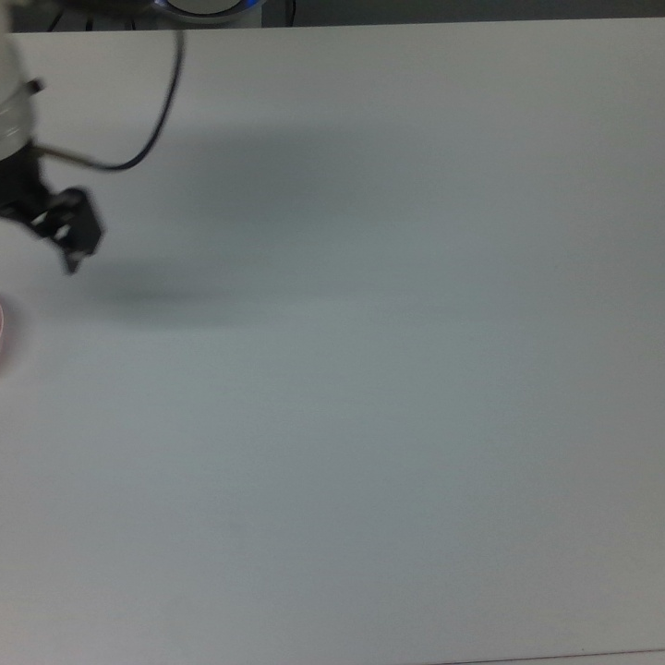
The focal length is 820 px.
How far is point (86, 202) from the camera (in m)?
0.66
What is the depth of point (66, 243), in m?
0.68
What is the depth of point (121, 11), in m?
0.54
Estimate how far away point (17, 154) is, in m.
0.59
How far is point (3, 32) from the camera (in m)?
0.50
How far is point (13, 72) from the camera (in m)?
0.53
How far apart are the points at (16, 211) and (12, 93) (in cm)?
13.2
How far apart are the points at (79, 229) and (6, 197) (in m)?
0.07
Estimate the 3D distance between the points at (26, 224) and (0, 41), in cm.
18.5
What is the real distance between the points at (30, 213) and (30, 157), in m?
0.06
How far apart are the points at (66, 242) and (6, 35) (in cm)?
20.6
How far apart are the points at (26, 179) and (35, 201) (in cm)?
2.9
